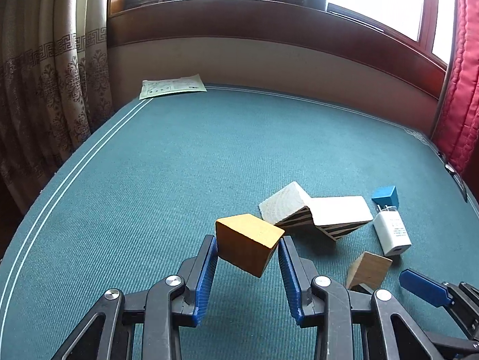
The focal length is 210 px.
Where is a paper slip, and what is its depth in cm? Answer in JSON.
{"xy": [156, 88], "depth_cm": 39.8}
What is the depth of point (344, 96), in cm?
48.5
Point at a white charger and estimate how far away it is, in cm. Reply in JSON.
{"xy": [390, 229], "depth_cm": 16.5}
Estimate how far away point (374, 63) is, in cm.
41.2
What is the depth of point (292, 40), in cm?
41.5
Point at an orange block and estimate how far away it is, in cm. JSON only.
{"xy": [246, 240], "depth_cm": 9.8}
